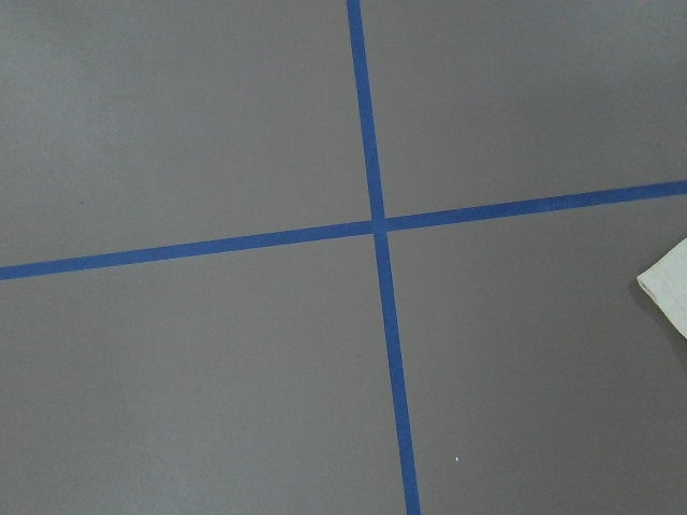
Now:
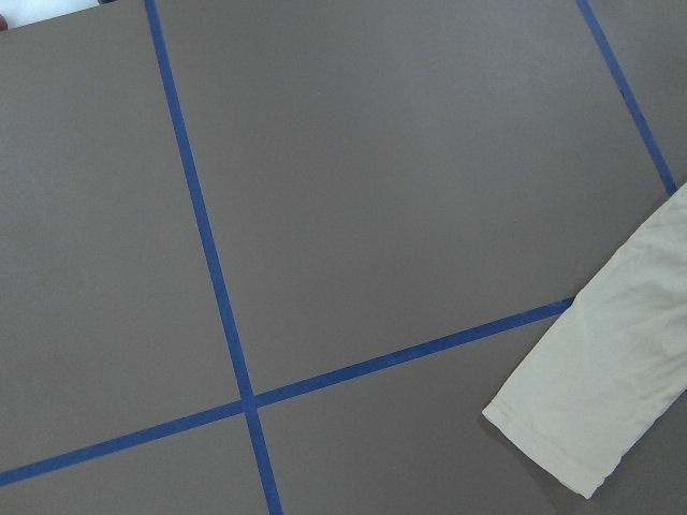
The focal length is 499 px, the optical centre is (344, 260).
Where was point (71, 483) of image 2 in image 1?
[193, 272]
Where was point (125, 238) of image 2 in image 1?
[268, 29]
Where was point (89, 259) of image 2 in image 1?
[229, 47]
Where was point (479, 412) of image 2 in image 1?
[632, 277]
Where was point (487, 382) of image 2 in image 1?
[649, 247]
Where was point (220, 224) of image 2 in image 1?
[373, 27]
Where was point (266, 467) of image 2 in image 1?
[389, 292]
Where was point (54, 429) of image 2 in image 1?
[180, 218]
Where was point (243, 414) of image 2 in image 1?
[372, 235]
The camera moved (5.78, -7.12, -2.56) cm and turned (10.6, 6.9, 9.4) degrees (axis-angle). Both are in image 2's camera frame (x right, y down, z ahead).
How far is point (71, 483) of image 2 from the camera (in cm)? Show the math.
In image 1: (193, 272)
Lens distortion: small
Without the rotation = (193, 272) rotated by (-10.6, -6.9, -9.4) degrees = (132, 400)
Shift in y = 400 − 483 = -83 px
Pixels from centre = 400 − 260 = 140 px
Depth = (focal length × move down − pixels from centre × move ahead) ÷ shift = (499 × (-7.12) − 140 × (-2.56)) ÷ (-83) = (-3552.88 − (-358.4)) ÷ (-83) = -3194.48 ÷ (-83) = 38.5 cm
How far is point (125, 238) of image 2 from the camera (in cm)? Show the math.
In image 1: (268, 29)
Lens distortion: small
Without the rotation = (268, 29) rotated by (-10.6, -6.9, -9.4) degrees = (183, 148)
Shift in y = 148 − 238 = -90 px
Pixels from centre = 148 − 260 = -112 px
Depth = (focal length × move down − pixels from centre × move ahead) ÷ shift = (499 × (-7.12) − (-112) × (-2.56)) ÷ (-90) = (-3552.88 − 286.72) ÷ (-90) = -3839.6 ÷ (-90) = 42.7 cm
